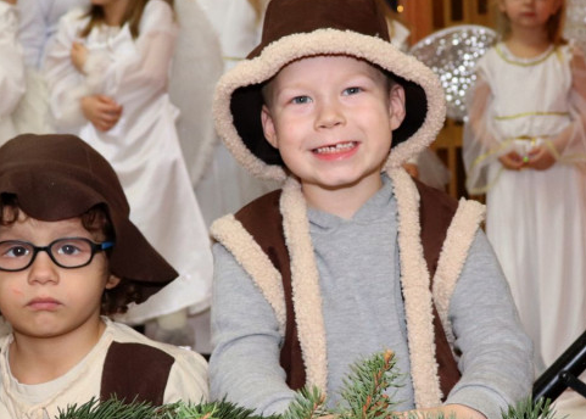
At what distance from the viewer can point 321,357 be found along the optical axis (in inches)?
73.0

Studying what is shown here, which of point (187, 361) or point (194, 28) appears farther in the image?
point (194, 28)

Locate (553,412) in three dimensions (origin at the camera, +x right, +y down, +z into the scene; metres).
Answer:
(0.21, 0.16, 1.01)

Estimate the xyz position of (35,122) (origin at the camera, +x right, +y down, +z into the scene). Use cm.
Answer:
(-101, -34, 517)

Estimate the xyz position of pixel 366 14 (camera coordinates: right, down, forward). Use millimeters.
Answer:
(113, -301, 1983)

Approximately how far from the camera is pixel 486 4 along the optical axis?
6271 mm

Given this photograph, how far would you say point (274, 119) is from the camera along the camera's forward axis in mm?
1978

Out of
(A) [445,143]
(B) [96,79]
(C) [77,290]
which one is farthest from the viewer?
(A) [445,143]

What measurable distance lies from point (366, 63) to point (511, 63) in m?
3.22

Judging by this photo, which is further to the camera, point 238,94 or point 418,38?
point 418,38

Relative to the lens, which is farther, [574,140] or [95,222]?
[574,140]

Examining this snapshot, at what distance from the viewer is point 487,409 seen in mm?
1661

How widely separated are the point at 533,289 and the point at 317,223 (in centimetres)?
326

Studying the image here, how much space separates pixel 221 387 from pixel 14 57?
3.49 meters

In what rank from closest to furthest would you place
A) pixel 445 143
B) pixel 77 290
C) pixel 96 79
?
1. pixel 77 290
2. pixel 96 79
3. pixel 445 143

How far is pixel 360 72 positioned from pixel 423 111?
0.18m

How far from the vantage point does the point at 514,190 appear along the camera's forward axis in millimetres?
5070

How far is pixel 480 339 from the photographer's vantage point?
6.02 feet

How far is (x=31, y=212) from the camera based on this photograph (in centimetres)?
192

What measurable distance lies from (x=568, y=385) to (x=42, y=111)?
3359mm

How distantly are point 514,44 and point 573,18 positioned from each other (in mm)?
363

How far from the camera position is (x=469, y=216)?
1.94m

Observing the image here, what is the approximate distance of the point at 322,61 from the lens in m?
1.94
